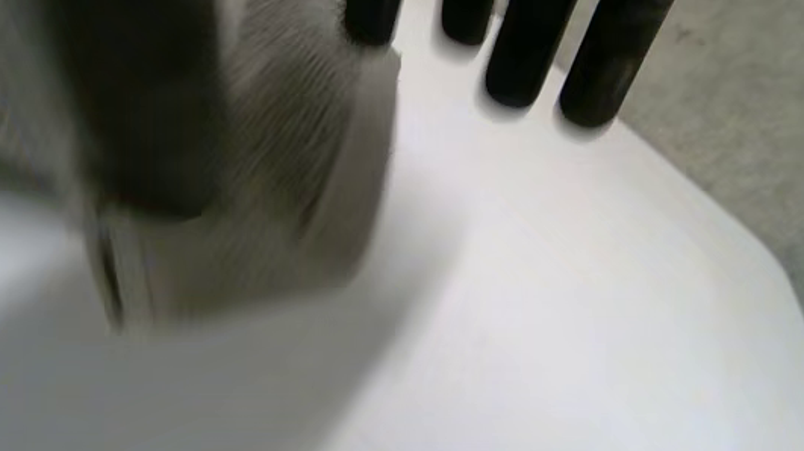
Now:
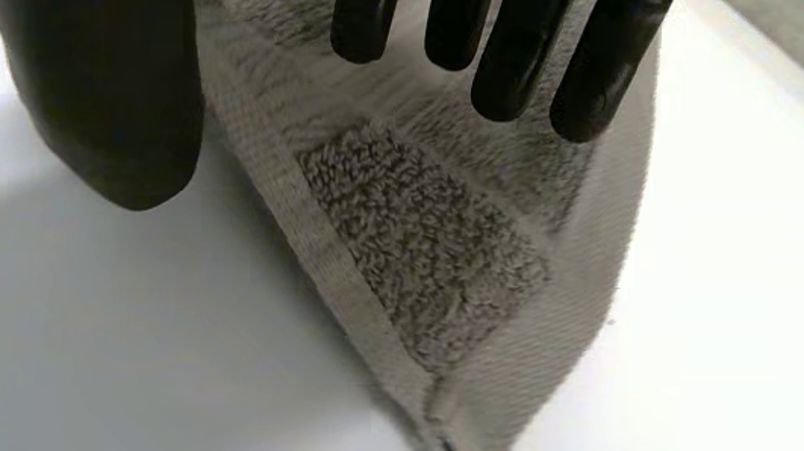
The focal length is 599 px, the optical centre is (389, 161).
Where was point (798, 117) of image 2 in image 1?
[566, 147]
